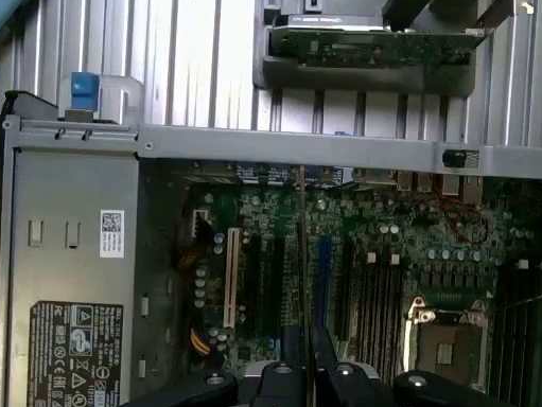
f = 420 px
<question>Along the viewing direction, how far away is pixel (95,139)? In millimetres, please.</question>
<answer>~220mm</answer>
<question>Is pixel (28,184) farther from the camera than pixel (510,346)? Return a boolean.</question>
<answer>False</answer>
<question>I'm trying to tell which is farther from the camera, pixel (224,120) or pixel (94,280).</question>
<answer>Pixel (224,120)</answer>
